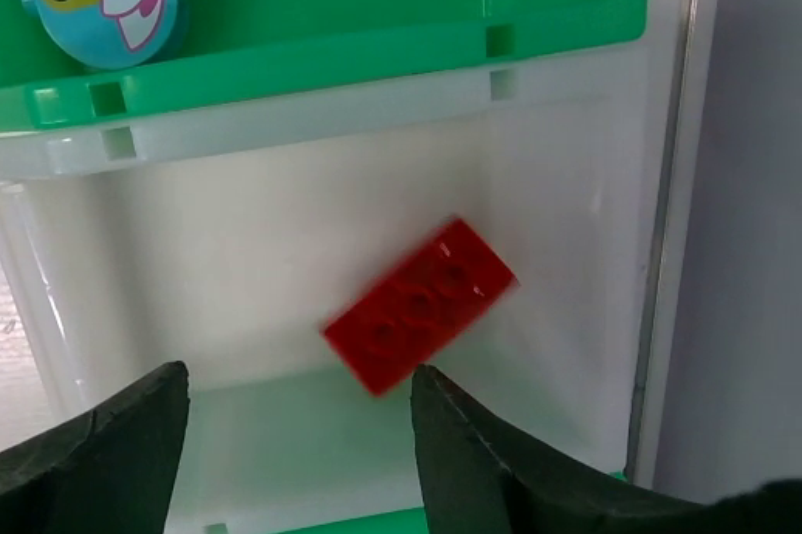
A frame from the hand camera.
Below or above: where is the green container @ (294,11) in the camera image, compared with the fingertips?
above
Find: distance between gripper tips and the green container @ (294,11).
around 4.9 inches
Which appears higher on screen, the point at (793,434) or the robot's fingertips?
the robot's fingertips
